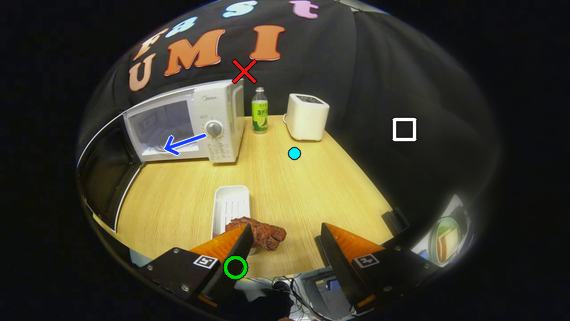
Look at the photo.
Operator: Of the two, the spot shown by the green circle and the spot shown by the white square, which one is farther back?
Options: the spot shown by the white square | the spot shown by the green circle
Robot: the spot shown by the white square
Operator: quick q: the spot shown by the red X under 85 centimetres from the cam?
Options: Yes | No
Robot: Yes
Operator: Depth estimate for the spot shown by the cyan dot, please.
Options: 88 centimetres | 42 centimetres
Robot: 42 centimetres
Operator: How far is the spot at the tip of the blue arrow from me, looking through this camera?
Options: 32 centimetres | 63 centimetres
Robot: 32 centimetres
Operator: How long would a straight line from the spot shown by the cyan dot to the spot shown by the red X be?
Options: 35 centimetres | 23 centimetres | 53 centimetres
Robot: 53 centimetres
